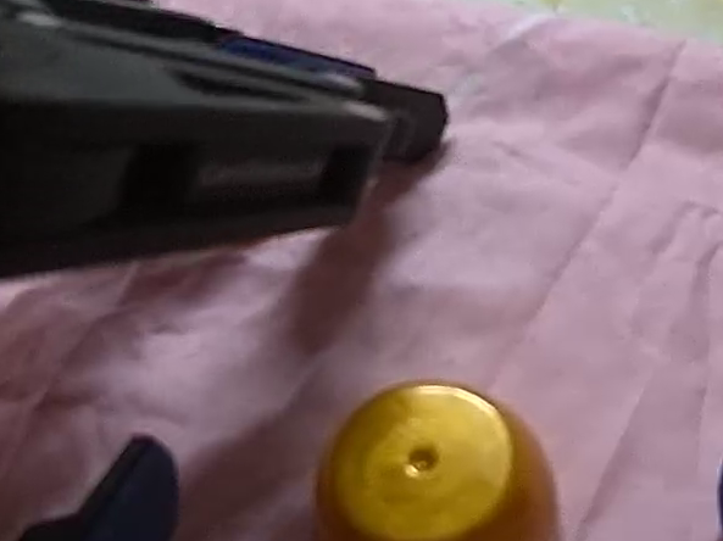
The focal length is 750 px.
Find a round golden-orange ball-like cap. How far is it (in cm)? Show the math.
Position in the image: (437, 492)
Edge pixels: (316, 502), (555, 502)
Apparent span = 555 − 316 = 239 px
Physical span ≈ 3.8 cm
Depth = focal length × physical span / apparent span = 750 × 3.8 / 239 = 11.9 cm
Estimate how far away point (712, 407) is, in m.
0.134
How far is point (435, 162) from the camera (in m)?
0.186
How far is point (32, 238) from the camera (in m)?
0.071
